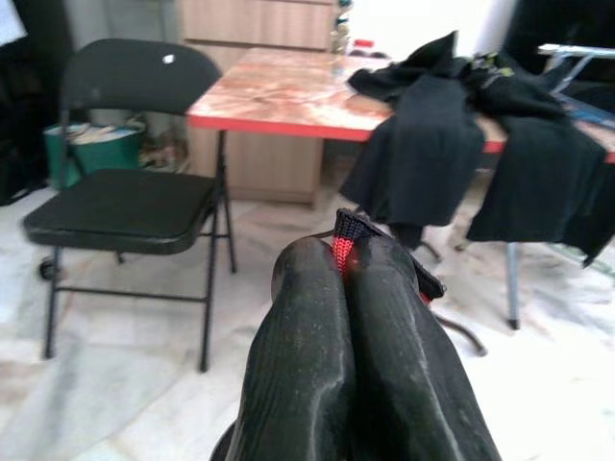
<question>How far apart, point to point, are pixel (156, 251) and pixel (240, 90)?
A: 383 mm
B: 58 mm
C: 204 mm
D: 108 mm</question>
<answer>A</answer>
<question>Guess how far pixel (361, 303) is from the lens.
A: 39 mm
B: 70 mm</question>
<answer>B</answer>
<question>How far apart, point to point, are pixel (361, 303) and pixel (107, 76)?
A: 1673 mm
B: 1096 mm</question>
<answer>B</answer>
